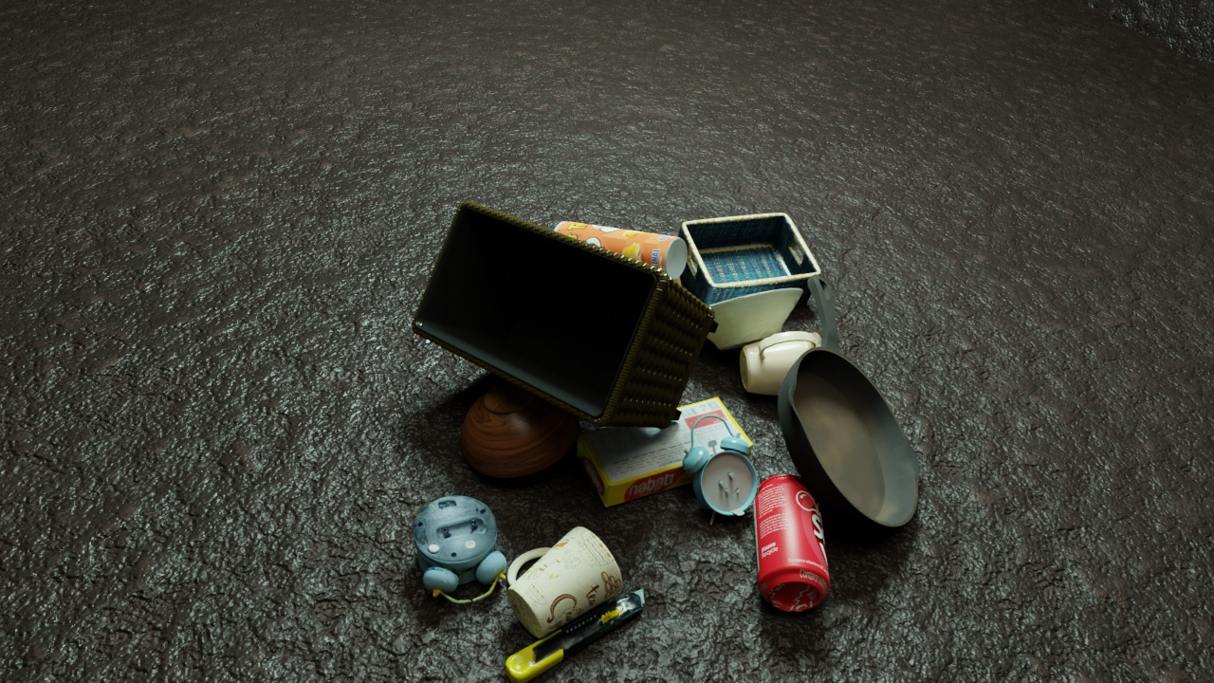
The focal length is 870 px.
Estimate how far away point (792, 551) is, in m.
0.92
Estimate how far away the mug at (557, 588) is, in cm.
90.9
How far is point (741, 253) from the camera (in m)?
1.32
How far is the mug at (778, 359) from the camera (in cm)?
117.1
